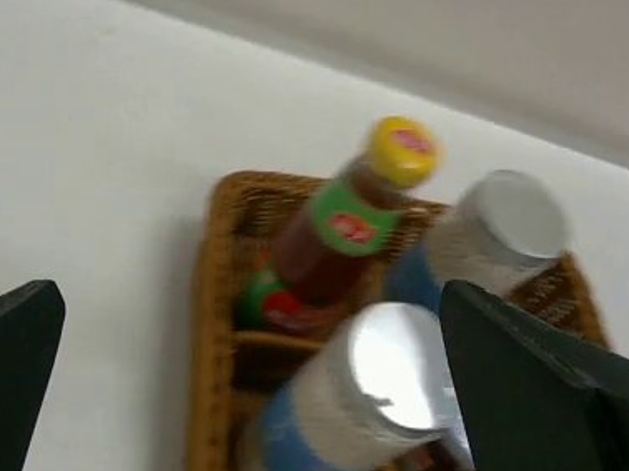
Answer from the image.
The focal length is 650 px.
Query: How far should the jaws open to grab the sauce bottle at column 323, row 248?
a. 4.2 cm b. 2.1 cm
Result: a
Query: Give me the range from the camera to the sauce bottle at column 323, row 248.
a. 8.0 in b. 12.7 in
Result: b
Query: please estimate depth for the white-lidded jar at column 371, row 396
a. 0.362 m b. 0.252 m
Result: b
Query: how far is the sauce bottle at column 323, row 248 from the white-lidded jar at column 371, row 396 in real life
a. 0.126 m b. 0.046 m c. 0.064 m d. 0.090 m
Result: d
